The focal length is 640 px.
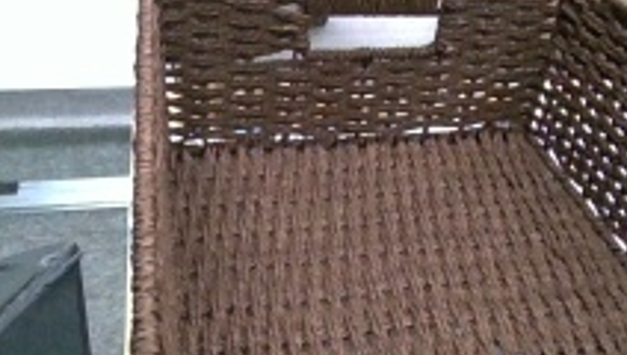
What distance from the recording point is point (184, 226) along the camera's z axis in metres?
0.356

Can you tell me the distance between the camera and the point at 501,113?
0.445 meters

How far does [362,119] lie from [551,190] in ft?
0.421

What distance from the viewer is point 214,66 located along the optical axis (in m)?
0.385

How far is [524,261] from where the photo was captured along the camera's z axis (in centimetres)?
35.4

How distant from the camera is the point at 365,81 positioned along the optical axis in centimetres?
41.2

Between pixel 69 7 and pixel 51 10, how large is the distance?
3.6cm

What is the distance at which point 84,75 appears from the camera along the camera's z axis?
4.760ft

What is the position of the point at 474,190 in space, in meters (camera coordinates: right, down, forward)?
(0.100, 0.009, 0.400)

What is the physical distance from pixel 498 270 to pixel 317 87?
0.156 metres

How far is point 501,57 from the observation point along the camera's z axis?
1.381 ft

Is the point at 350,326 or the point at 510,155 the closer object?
the point at 350,326

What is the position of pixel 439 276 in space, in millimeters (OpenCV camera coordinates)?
(67, 53, 339)

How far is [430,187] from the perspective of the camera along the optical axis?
39.8 cm

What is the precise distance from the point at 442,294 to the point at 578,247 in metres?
0.094

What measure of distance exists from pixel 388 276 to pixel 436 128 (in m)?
0.143

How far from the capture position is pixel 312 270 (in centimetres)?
33.6

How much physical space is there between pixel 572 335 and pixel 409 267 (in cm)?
8.8

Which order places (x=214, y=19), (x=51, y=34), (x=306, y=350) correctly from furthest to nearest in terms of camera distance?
(x=51, y=34)
(x=214, y=19)
(x=306, y=350)

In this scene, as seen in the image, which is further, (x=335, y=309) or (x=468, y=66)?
(x=468, y=66)

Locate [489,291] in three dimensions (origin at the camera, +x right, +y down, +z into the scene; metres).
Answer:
(0.092, 0.060, 0.334)

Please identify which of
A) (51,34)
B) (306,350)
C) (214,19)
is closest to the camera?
(306,350)

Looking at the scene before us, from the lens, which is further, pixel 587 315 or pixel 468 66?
pixel 468 66
